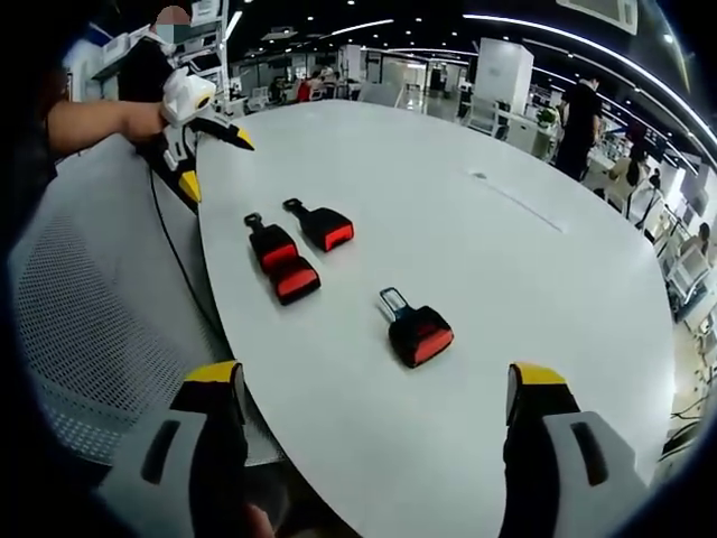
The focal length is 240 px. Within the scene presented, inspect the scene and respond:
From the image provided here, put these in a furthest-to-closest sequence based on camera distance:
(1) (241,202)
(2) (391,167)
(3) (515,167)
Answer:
(3) (515,167) > (2) (391,167) > (1) (241,202)

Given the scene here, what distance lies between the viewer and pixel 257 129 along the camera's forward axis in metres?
0.839

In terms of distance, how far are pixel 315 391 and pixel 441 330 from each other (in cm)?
13.2

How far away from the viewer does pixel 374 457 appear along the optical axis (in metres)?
0.149

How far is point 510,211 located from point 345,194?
355mm

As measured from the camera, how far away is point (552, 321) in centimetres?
24.5

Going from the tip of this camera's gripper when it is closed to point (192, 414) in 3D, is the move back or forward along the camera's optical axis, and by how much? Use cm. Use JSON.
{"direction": "back", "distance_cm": 6.9}

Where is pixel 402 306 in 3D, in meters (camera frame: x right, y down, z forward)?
(0.040, 0.041, 0.253)

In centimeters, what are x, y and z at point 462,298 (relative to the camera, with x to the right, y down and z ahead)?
(11.7, 3.6, 27.1)

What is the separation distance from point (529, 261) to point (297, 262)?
35.6 centimetres

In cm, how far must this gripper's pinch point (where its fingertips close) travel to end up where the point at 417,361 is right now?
9.4

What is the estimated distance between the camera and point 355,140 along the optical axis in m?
0.651

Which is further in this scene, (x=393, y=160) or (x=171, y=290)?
(x=393, y=160)

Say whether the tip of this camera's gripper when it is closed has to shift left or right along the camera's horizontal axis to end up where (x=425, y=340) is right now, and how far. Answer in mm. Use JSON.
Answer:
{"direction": "right", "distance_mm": 51}

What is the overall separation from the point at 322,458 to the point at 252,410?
76 millimetres

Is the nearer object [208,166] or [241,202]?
[241,202]

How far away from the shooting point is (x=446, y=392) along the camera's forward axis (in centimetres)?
19.1

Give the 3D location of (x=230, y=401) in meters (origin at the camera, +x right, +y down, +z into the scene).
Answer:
(-0.052, 0.051, 0.069)

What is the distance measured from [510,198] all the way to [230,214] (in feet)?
2.044

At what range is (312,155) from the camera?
1.844ft

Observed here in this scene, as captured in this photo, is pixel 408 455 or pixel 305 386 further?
pixel 305 386

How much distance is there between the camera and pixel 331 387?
194 mm

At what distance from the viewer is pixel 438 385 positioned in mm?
197

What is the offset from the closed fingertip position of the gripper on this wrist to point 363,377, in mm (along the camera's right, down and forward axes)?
(-6, 38, 77)

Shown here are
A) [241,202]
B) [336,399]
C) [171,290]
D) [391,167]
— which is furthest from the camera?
[391,167]

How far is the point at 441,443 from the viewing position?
0.514ft

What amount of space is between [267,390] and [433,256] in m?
0.264
